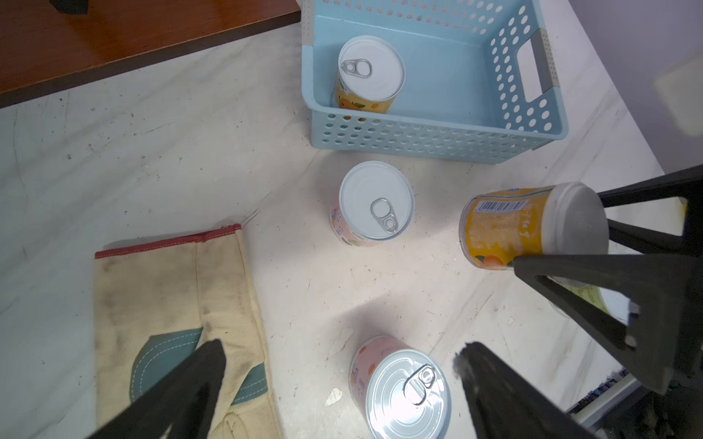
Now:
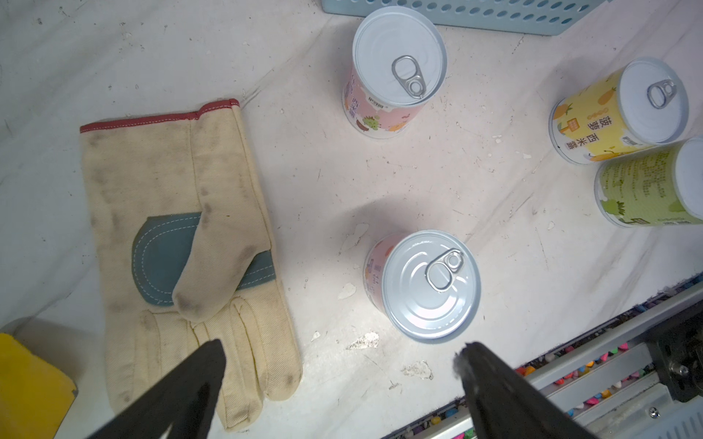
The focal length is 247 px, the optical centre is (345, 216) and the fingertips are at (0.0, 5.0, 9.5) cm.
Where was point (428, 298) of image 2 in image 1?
[407, 414]
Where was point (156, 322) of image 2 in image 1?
out of view
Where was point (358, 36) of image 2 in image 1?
[344, 182]
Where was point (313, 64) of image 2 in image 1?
[305, 187]
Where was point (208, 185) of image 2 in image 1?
[209, 303]
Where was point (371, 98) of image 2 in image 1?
[354, 232]
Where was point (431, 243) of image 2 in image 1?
[408, 360]
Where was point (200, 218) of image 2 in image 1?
[200, 336]
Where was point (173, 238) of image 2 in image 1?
[173, 355]
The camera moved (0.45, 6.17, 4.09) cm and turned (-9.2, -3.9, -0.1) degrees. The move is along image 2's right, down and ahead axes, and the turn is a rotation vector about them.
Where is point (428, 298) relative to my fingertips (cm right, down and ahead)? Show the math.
Match in image 1: (407, 414)
Lens distortion: small, but non-square pixels can throw off triangulation
Depth ≈ 17.4 cm
Right of the camera ≈ 5.9 cm
Down from the camera ≈ 5.4 cm
From the fingertips = (right, down, depth) − fingertips = (5.9, 5.4, 17.4) − (0.0, 5.0, 9.5) = (5.9, 0.4, 7.9) cm
Between the fingers? no
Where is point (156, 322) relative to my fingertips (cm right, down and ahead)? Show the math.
Match in image 1: out of view, so can't triangulate
Depth ≈ 19.4 cm
Right of the camera ≈ -14.8 cm
Down from the camera ≈ 7.8 cm
From the fingertips = (right, down, depth) − fingertips = (-14.8, 7.8, 19.4) − (0.0, 5.0, 9.5) = (-14.8, 2.8, 9.9) cm
Between the fingers? no
